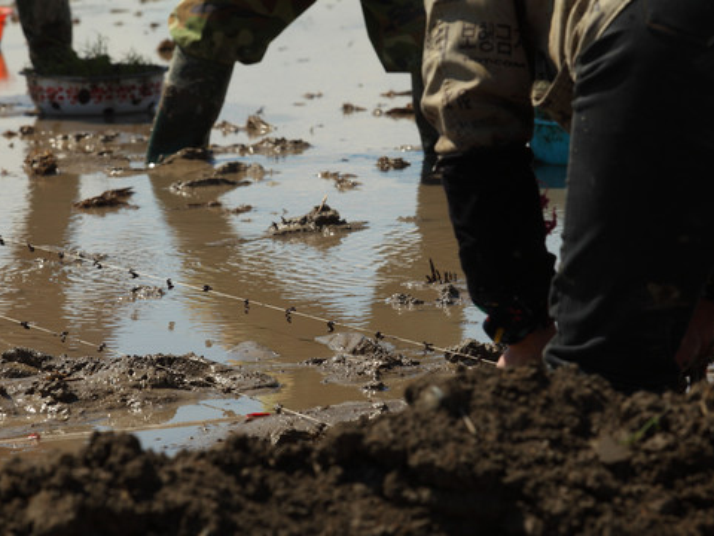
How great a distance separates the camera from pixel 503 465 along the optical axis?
193 centimetres

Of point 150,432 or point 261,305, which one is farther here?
point 261,305

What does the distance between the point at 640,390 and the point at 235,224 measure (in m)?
3.40

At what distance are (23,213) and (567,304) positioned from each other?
3932 mm

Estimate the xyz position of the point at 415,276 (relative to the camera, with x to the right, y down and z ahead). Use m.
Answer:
(0.20, 0.03, 4.49)

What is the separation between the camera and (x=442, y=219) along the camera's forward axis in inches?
209

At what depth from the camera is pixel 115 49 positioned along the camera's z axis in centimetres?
1153

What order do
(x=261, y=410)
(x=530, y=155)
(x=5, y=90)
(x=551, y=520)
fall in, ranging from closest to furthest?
1. (x=551, y=520)
2. (x=530, y=155)
3. (x=261, y=410)
4. (x=5, y=90)

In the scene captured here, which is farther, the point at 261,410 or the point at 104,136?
the point at 104,136

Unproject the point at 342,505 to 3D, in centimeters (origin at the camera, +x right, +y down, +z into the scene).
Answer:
(-2, 35, 192)

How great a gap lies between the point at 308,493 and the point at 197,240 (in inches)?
128

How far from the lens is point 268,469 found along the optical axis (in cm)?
203

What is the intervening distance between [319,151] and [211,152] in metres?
0.58

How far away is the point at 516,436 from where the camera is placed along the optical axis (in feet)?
6.57

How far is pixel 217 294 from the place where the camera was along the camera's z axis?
4300 mm

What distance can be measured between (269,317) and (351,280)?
52cm

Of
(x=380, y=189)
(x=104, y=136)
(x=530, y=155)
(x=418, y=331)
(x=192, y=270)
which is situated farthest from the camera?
(x=104, y=136)

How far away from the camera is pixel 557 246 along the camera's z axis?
4.67 metres

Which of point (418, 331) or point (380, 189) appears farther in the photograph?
point (380, 189)

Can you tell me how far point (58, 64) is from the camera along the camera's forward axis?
834 cm

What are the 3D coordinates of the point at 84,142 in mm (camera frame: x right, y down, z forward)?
(-1587, -731, 7521)

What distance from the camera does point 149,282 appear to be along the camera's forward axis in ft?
14.8

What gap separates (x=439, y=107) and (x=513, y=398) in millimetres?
714
